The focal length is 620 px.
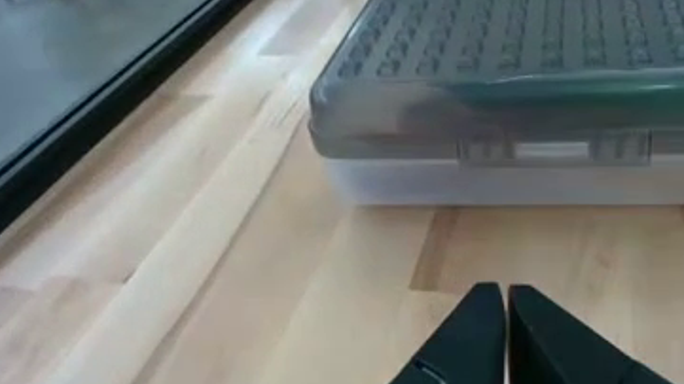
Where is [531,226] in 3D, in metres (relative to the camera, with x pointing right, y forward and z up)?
(0.074, 0.230, -0.013)

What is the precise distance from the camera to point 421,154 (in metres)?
0.242

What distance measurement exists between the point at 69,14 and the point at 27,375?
286.4 centimetres

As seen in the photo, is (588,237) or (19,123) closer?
(588,237)

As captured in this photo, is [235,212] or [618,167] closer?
[618,167]

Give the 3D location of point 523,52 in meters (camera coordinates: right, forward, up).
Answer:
(0.072, 0.234, 0.055)

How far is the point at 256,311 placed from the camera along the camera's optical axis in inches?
9.28

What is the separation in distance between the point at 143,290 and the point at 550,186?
0.547 feet

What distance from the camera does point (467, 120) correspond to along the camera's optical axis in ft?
0.751

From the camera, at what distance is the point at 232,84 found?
14.38 inches

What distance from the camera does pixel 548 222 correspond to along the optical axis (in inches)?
9.06

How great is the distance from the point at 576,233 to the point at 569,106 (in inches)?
1.89

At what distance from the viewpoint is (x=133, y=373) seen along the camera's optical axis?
0.756 feet

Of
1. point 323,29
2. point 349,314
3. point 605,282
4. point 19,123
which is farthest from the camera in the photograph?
point 19,123

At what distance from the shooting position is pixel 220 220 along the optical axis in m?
0.276

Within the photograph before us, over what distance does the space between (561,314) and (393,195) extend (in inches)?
6.71

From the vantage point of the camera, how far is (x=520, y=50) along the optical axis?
236mm
